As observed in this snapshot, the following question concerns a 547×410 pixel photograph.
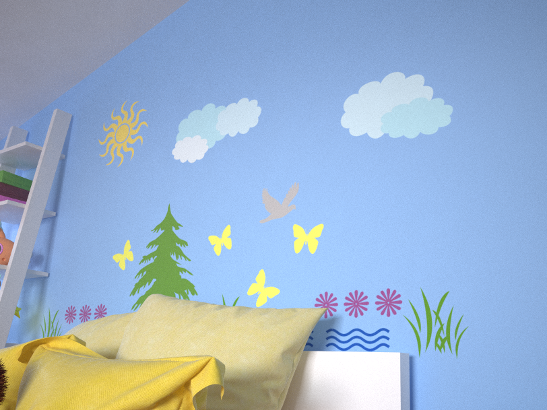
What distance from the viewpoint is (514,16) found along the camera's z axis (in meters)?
1.56

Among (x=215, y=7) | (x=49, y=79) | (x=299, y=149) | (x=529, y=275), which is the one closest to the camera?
(x=529, y=275)

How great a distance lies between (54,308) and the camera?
2.48 m

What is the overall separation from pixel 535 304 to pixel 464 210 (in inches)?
11.3

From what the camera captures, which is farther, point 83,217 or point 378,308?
point 83,217

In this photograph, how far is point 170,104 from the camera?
233cm

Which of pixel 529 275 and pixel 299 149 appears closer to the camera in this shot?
pixel 529 275

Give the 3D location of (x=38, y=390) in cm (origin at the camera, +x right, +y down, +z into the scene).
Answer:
(-50, 40, 126)

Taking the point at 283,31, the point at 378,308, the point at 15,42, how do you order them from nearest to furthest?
the point at 378,308 < the point at 283,31 < the point at 15,42

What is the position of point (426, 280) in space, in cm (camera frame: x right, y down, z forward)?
(39, 19, 152)

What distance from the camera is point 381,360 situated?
1453 millimetres

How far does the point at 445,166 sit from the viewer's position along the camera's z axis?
157cm

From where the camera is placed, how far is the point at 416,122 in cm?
165

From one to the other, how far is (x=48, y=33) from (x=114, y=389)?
5.86 feet

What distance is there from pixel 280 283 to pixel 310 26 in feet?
2.79

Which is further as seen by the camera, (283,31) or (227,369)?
(283,31)

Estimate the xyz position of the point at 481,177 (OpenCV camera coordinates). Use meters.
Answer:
(0.52, -0.07, 1.50)

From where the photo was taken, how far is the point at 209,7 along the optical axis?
2.33 meters

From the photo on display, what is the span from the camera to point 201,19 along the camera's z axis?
92.1 inches

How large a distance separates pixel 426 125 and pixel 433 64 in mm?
179

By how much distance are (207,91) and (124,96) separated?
502 mm

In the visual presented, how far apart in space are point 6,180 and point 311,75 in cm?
152

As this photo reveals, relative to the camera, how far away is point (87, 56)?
2625 millimetres
